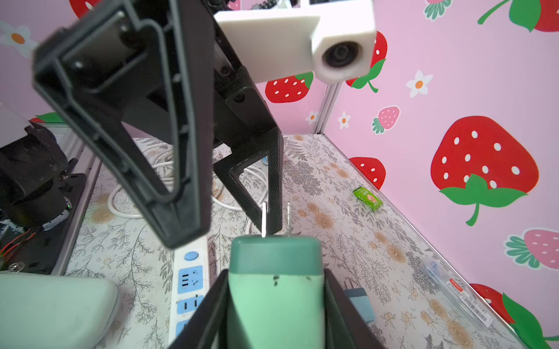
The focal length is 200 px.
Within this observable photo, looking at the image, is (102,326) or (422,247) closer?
(102,326)

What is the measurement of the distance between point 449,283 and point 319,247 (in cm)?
49.2

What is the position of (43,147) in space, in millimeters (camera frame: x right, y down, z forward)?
(-330, -29, 277)

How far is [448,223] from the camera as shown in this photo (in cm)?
48.2

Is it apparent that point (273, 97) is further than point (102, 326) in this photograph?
Yes

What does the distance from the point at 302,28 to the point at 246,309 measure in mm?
129

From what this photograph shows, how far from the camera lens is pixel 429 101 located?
19.79 inches

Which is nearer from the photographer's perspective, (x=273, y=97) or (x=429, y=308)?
(x=429, y=308)

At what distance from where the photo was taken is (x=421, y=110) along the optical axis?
1.709 ft

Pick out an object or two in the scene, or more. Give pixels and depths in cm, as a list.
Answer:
- two-tone green plug [275, 286]: 8.0 cm

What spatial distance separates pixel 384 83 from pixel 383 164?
236 millimetres

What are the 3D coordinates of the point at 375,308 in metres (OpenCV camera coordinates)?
(0.176, 0.231, 0.348)

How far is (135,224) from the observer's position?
369 millimetres

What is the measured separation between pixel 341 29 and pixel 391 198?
0.62 metres

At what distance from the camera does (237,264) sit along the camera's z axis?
0.272ft

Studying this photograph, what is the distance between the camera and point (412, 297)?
37.9 cm

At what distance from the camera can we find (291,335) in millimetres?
76

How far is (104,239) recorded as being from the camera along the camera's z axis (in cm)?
33.7
